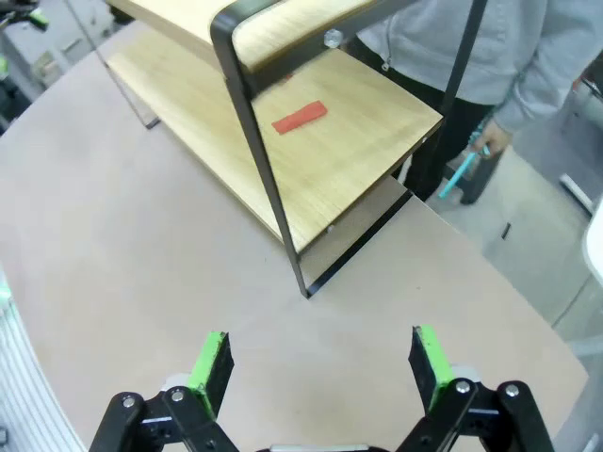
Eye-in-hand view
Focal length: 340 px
the point at (113, 353) z-depth: 40.1 cm
direct distance the point at (513, 232)–the point at (113, 353): 152.5 cm
direct distance the point at (243, 325)–the point at (290, 180): 20.7 cm
the point at (290, 180) distance to camera: 28.9 cm
real distance the point at (226, 411) to the point at (438, 51): 60.8 cm
depth to the point at (243, 325): 40.6 cm
